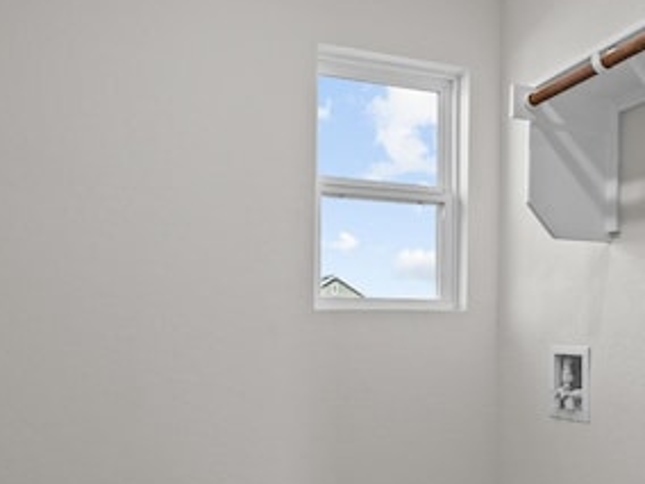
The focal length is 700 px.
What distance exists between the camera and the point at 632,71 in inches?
65.7

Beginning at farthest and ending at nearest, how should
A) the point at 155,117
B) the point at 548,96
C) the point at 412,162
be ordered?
the point at 412,162, the point at 155,117, the point at 548,96

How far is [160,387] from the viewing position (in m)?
2.04

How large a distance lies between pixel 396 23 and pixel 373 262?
79 cm

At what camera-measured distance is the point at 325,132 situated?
2.38 metres

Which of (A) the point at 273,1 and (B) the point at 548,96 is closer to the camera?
(B) the point at 548,96

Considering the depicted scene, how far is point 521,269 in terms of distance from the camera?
2318 millimetres

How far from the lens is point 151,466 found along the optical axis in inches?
79.0

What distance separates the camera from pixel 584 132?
76.1 inches

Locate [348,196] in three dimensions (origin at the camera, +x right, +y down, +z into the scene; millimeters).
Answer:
(94, -143, 2384)

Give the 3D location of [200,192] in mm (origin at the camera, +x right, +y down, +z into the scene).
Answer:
(-352, -138, 2138)

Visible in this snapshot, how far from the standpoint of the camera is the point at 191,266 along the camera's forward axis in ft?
6.91

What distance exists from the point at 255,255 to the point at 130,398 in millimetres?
555

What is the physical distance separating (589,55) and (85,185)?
136cm

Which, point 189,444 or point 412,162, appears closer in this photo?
point 189,444

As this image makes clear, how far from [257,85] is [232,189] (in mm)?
331

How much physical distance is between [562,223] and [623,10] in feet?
2.00

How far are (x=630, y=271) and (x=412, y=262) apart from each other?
789mm

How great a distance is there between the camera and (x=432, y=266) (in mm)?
2473

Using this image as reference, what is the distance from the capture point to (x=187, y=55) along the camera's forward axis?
2.17 m

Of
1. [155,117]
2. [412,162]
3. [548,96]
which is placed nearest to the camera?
[548,96]

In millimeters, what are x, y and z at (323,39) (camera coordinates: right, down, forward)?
(12, -626, 2314)

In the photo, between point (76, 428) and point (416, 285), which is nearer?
point (76, 428)
